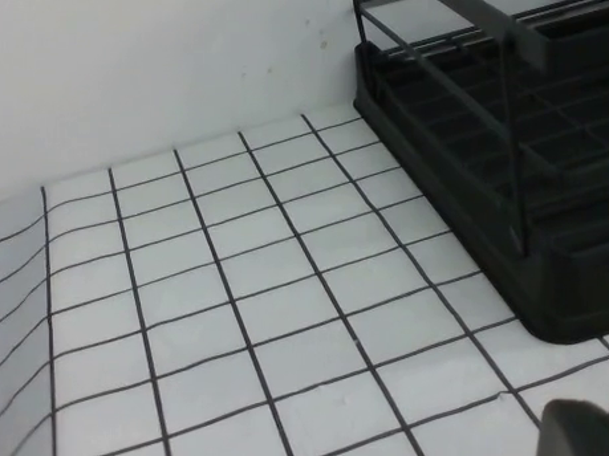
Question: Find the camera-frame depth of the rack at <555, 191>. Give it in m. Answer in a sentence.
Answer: Relative to the camera, the rack at <555, 191> sits at a depth of 0.437 m.

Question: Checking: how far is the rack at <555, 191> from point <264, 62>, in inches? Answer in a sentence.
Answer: Taking depth into account, the rack at <555, 191> and point <264, 62> are 8.9 in apart.

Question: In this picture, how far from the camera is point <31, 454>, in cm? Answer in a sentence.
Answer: The depth of point <31, 454> is 34.5 cm.

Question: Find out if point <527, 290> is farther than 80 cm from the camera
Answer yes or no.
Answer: No

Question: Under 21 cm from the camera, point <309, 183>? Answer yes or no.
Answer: No

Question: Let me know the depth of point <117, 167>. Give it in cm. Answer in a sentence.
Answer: The camera is separated from point <117, 167> by 56.2 cm.

